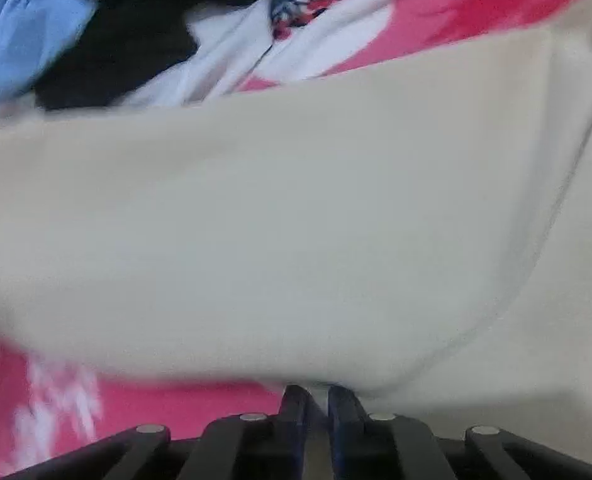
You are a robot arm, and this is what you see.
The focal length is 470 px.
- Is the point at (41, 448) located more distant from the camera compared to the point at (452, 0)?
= no
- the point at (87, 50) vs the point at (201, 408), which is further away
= point at (87, 50)
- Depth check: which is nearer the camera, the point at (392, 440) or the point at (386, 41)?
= point at (392, 440)
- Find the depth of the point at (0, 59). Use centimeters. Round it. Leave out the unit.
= 25
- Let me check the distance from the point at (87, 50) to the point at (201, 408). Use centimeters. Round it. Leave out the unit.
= 22
